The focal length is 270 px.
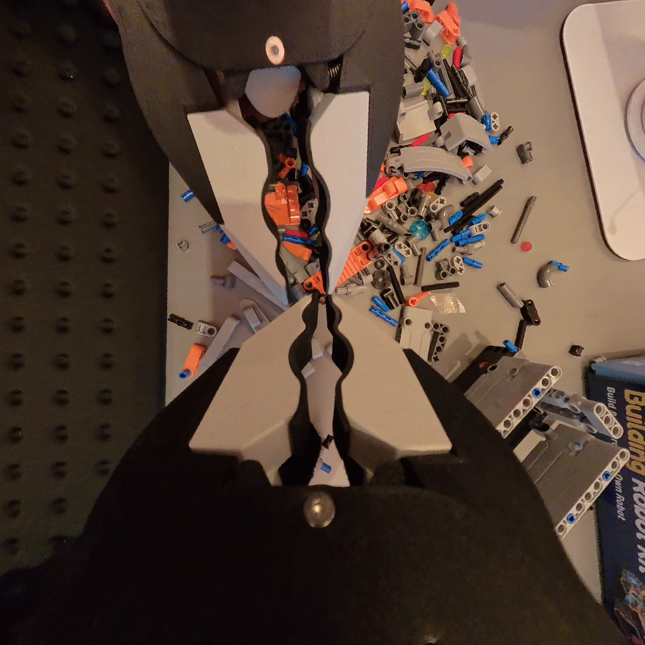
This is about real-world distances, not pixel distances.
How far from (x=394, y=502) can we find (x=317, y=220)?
0.13 meters

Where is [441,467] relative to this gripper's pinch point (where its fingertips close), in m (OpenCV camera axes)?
(0.026, 0.047, -0.092)

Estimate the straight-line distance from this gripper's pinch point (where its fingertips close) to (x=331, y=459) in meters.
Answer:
0.13

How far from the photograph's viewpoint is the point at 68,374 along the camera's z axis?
0.16 metres

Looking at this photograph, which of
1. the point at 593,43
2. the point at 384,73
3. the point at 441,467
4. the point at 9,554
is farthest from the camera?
the point at 593,43

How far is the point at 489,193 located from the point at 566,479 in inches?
8.23

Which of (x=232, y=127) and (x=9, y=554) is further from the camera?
(x=9, y=554)

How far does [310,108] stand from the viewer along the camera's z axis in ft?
0.37

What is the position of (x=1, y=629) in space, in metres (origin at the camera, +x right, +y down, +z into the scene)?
(-0.184, 0.176, 0.155)

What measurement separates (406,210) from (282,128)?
0.357ft

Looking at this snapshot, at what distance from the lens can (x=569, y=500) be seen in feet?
0.51

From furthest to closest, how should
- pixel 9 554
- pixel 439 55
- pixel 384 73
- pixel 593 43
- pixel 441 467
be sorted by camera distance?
pixel 593 43, pixel 439 55, pixel 9 554, pixel 384 73, pixel 441 467

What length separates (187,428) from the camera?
67mm

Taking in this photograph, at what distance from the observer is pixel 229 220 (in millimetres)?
123

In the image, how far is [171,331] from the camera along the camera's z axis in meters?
0.19

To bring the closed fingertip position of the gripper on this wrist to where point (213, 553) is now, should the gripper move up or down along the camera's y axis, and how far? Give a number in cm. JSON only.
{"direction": "down", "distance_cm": 5.2}

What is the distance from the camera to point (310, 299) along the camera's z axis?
0.405 ft

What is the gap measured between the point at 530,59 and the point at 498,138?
8.4 centimetres

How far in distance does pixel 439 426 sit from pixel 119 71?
0.850 ft

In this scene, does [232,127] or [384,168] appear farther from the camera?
[384,168]

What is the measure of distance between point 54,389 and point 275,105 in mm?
197

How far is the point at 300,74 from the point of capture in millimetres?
105

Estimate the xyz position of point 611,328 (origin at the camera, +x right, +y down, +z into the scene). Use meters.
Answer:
(0.259, 0.005, 0.242)

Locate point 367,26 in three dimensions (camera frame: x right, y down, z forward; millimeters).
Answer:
(15, -100, 91)

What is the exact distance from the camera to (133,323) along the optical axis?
17.0 cm

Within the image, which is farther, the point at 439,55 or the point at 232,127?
the point at 439,55

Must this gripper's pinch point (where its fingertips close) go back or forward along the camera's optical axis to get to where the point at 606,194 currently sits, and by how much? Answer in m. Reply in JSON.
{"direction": "forward", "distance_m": 0.086}
